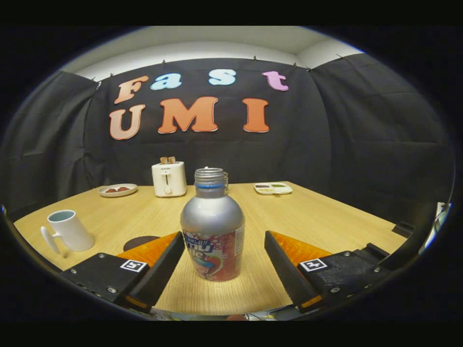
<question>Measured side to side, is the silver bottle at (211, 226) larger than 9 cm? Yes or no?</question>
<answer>No</answer>
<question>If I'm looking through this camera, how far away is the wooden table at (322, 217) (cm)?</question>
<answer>34.6 cm</answer>
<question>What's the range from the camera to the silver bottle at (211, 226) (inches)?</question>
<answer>5.7 in</answer>
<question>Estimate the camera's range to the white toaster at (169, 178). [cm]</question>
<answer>67.5 cm</answer>
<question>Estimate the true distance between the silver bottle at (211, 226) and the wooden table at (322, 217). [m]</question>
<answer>0.359 m</answer>
